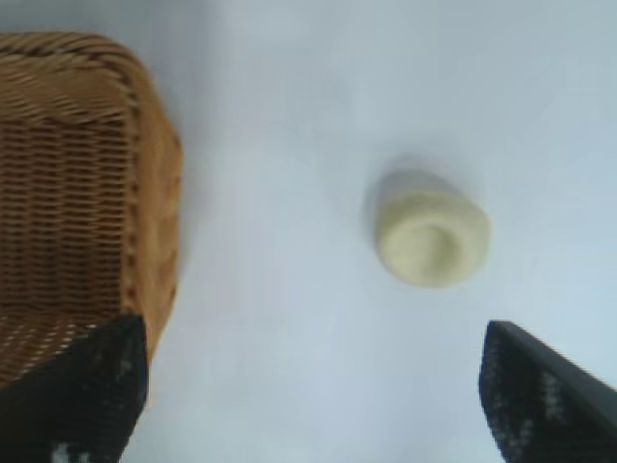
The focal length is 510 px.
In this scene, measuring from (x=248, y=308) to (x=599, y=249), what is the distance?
8.20 inches

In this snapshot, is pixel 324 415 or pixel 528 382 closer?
pixel 528 382

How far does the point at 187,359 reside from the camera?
1.098ft

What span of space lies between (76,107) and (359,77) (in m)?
0.167

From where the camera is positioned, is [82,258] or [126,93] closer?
[126,93]

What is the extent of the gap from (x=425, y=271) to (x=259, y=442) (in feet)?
0.512

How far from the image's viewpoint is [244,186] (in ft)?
1.039

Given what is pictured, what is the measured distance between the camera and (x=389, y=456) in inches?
12.60

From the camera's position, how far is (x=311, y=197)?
0.311m

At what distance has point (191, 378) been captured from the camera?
33.6 cm

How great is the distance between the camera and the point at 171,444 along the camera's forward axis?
1.125 ft

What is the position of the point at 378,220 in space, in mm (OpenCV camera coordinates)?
(42, -7, 305)

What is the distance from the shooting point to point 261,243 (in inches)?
12.55

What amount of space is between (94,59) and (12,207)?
155 mm

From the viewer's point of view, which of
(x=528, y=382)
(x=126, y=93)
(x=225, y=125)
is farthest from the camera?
(x=225, y=125)

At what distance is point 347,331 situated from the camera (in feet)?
1.037

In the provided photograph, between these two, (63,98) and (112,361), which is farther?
(63,98)

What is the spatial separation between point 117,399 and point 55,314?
0.871ft

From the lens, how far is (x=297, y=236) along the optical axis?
31.5 centimetres

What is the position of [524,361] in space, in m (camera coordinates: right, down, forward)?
(0.042, 0.025, 0.101)

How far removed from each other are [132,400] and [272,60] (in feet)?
0.781

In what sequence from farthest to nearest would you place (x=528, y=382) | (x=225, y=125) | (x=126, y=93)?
(x=225, y=125) → (x=126, y=93) → (x=528, y=382)

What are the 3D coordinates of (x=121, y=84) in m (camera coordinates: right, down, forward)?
(-0.083, -0.066, 0.229)
